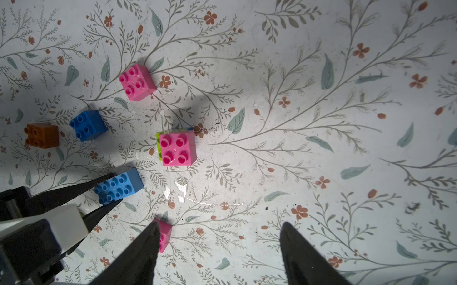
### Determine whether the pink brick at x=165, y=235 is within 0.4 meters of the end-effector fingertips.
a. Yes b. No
a

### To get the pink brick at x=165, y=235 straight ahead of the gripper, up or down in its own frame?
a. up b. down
b

